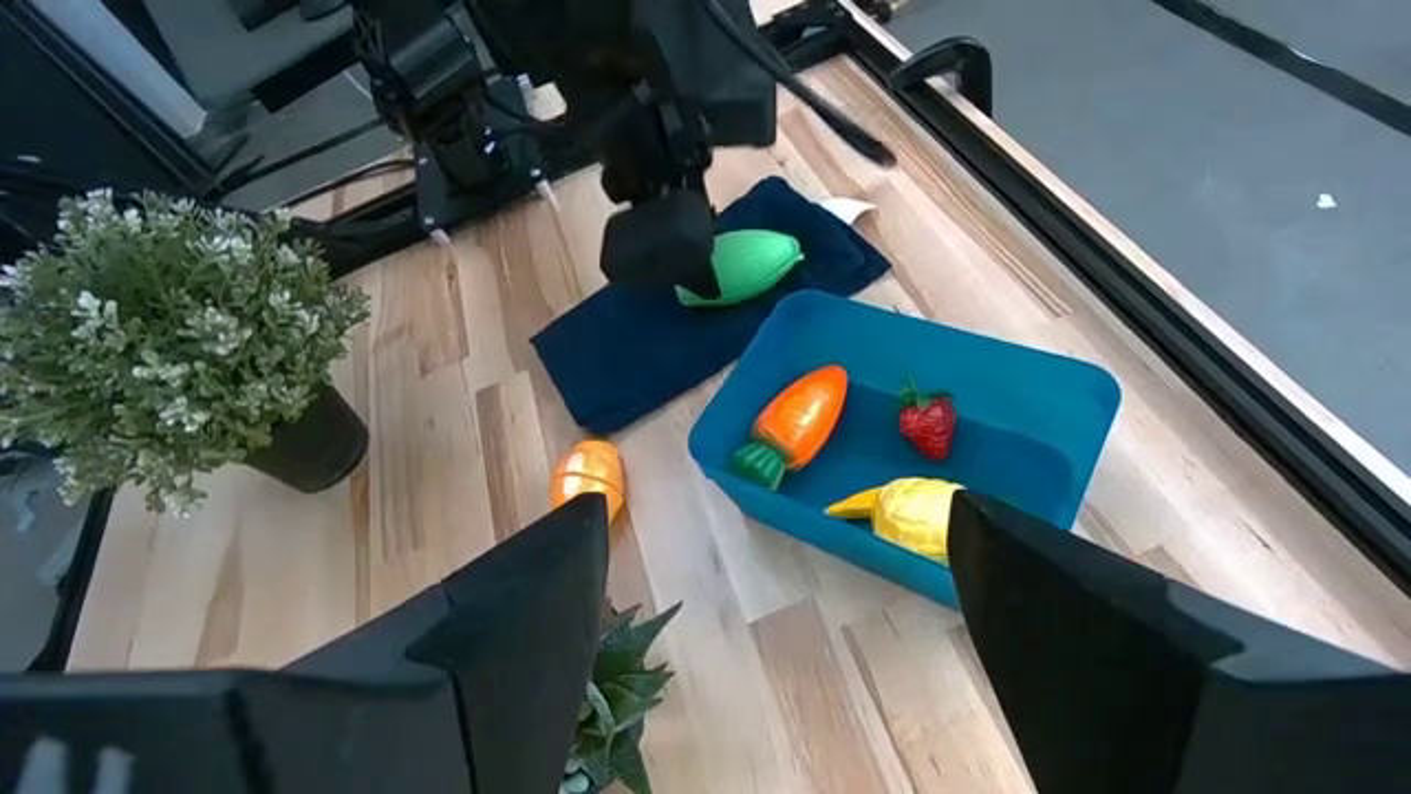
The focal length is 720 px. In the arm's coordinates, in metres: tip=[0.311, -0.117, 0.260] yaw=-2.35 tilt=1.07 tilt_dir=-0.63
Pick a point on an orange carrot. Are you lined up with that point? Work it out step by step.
Orange carrot: at (799, 415)
Going straight down, the gripper lands: below the image
Offset right in the image ≈ -0.024 m
Offset up in the image ≈ 0.195 m
Image right, in the arm's axes = (cos(yaw), sin(yaw)) = (cos(-2.35), sin(-2.35)) = (-0.703, -0.711)
Image up, in the arm's axes = (-sin(yaw), cos(yaw)) = (0.711, -0.703)
Move = offset right * image right + offset up * image up = -0.024 * (-0.703, -0.711) + 0.195 * (0.711, -0.703) = (0.156, -0.120) m
Target = tip + move = (0.311, -0.117) + (0.156, -0.120) = (0.467, -0.237) m
Length of the move = sqrt(0.156^2 + (-0.120)^2) = 0.197 m
Lined up (within 0.02 m)? 0.197 >= 0.02, so no
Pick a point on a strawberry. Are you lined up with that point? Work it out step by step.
Strawberry: at (927, 420)
Going straight down, the gripper lands: below the image
Offset right in the image ≈ 0.045 m
Offset up in the image ≈ 0.184 m
Image right, in the arm's axes = (cos(yaw), sin(yaw)) = (cos(-2.35), sin(-2.35)) = (-0.703, -0.711)
Image up, in the arm's axes = (-sin(yaw), cos(yaw)) = (0.711, -0.703)
Move = offset right * image right + offset up * image up = 0.045 * (-0.703, -0.711) + 0.184 * (0.711, -0.703) = (0.099, -0.161) m
Target = tip + move = (0.311, -0.117) + (0.099, -0.161) = (0.410, -0.278) m
Length of the move = sqrt(0.099^2 + (-0.161)^2) = 0.189 m
Lined up (within 0.02 m)? 0.189 >= 0.02, so no
